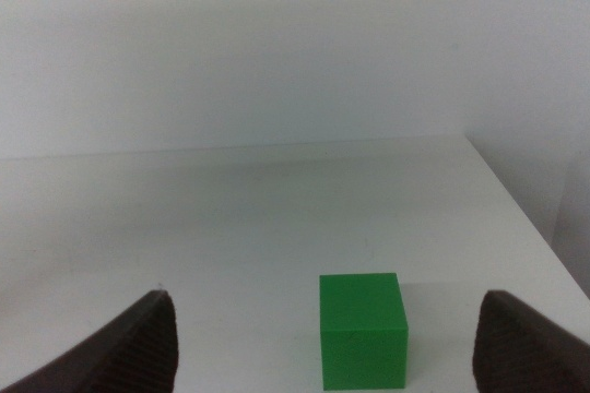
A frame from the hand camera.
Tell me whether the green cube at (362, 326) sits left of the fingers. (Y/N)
N

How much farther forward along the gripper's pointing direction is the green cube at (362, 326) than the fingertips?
5.6 in from the fingertips.

